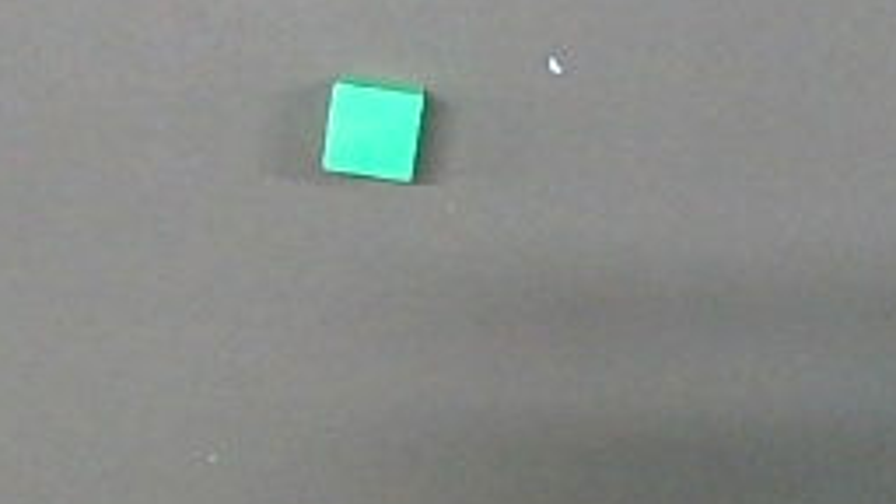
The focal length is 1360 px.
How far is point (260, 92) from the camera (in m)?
0.570
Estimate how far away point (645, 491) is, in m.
0.586
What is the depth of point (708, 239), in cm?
57.3
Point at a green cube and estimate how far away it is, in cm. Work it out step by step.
Location: (369, 113)
Endpoints: (367, 178), (380, 81)
Apparent size = sqrt((380 - 367)^2 + (178 - 81)^2) = 98 px
Actual size: about 4.0 cm
Depth = focal length * actual size / apparent size = 1360 * 4.0 / 98 = 55.5 cm
